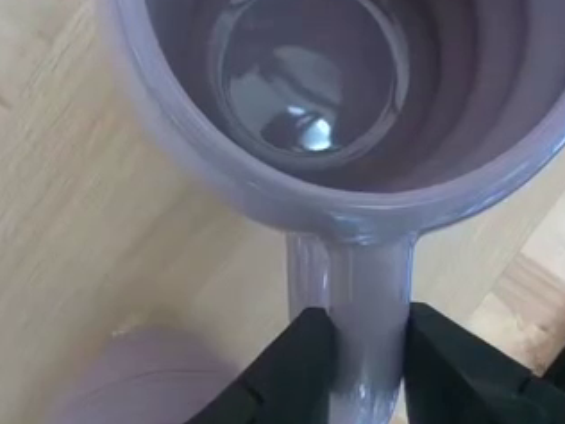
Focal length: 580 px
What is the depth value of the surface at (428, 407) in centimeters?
9.0 cm
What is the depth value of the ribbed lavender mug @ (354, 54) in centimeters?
15.5 cm
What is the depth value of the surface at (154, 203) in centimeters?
19.8 cm
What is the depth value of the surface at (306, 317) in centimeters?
9.8 cm
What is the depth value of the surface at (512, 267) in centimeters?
30.9 cm
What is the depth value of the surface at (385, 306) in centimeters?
9.5 cm
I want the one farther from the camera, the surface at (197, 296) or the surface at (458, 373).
The surface at (197, 296)
